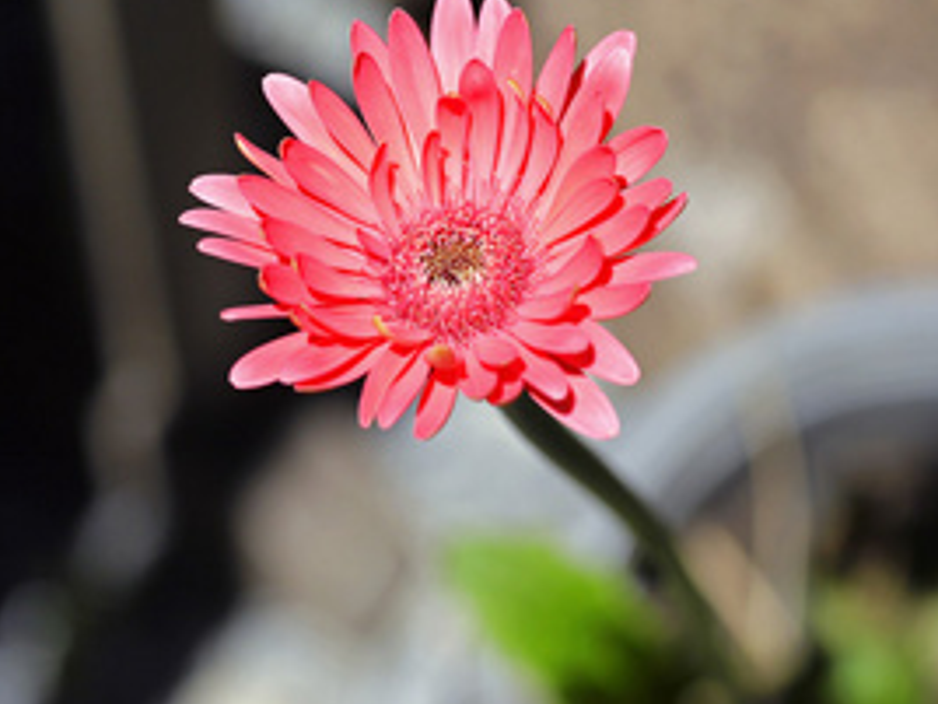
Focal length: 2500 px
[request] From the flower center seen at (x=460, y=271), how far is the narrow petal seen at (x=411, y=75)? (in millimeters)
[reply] 38
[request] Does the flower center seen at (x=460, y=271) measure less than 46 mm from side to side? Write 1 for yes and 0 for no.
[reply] 1
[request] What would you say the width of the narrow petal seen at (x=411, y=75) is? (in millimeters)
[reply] 7
